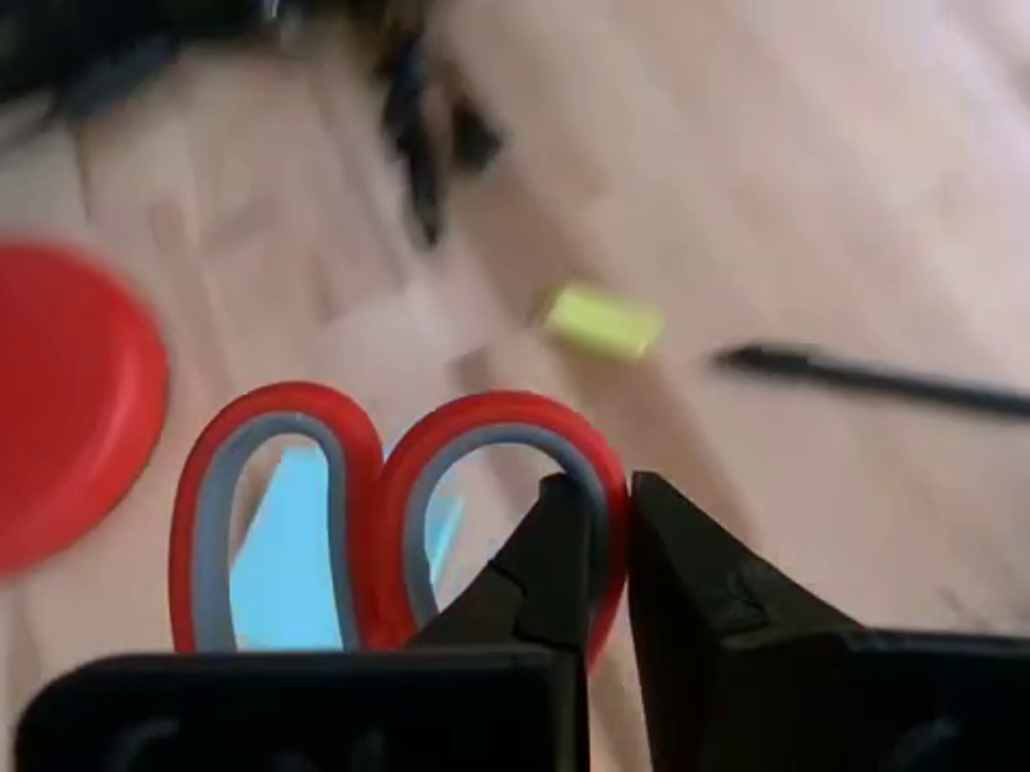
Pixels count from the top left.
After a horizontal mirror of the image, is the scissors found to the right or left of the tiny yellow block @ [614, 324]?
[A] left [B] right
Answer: [B]
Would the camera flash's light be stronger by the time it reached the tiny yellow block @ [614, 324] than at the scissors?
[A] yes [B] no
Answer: [B]
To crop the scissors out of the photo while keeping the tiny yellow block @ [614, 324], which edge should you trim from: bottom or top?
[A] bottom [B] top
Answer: [A]
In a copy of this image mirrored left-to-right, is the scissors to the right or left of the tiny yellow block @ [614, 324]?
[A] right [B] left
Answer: [A]
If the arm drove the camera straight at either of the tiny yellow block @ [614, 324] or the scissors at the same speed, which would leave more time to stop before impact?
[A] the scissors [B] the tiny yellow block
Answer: [B]
